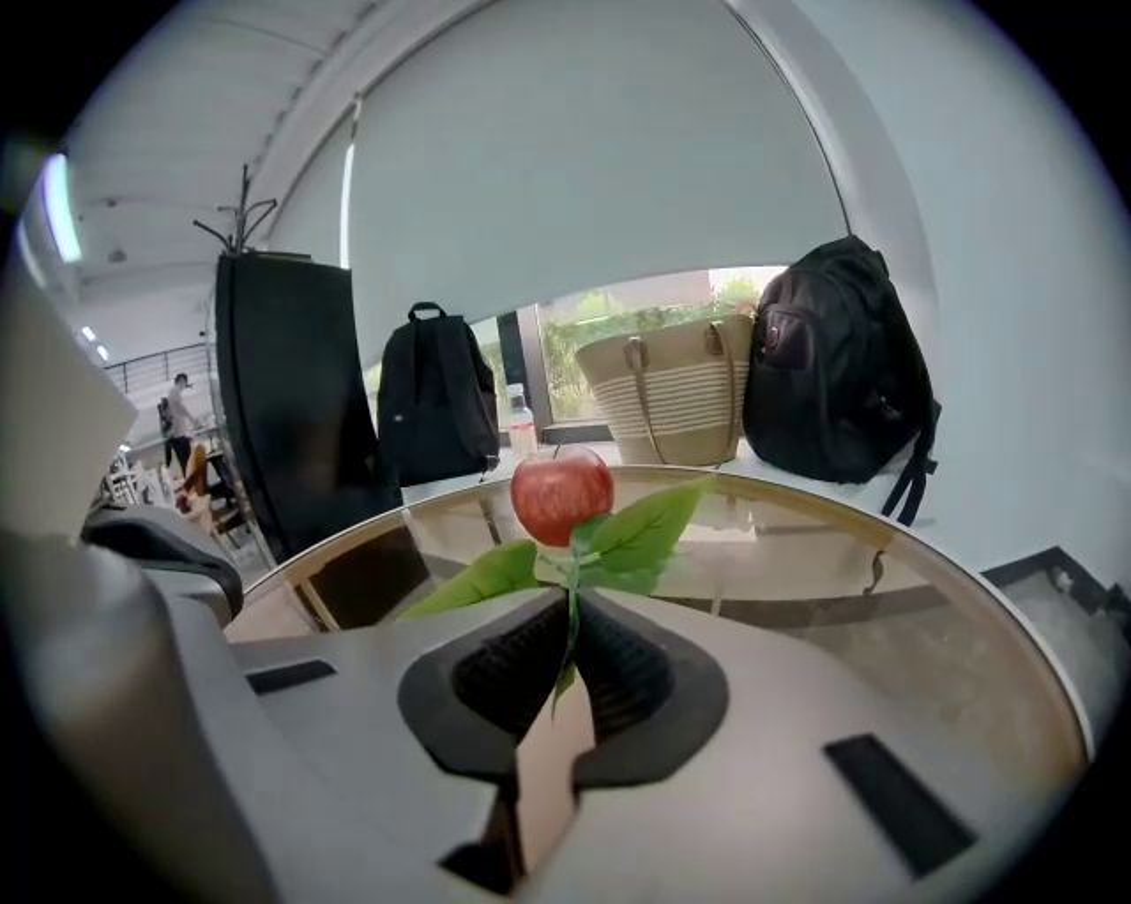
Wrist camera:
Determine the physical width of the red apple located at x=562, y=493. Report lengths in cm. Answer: Approximately 7.7 cm.
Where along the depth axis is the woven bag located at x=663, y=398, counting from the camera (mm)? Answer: Maybe 474 mm.
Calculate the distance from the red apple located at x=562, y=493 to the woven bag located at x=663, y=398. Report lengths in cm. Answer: Straight line: 36.1 cm.
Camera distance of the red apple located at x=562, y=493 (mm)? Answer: I'd estimate 186 mm.
